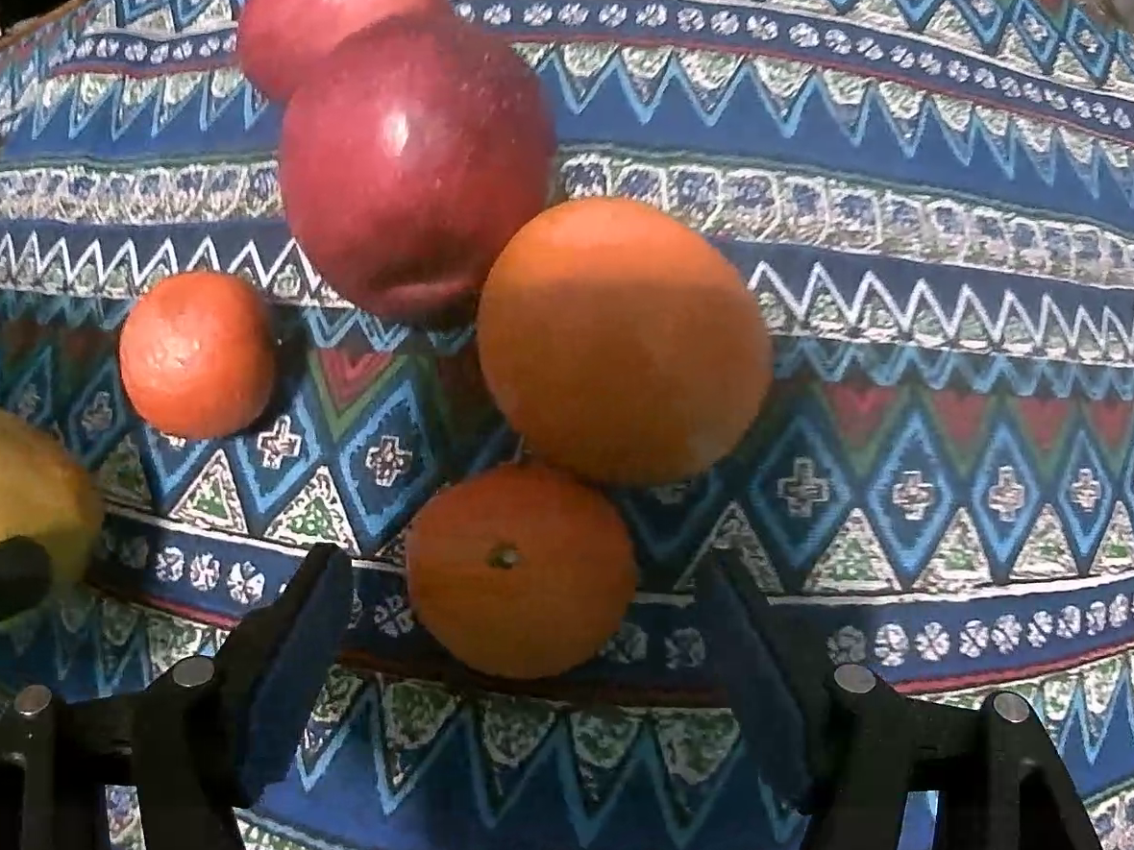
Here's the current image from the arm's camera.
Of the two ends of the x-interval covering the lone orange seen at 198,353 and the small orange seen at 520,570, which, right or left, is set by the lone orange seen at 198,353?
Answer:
left
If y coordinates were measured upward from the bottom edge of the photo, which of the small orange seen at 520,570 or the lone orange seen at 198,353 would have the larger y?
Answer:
the lone orange
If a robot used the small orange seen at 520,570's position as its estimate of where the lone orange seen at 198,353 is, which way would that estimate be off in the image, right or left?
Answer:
right
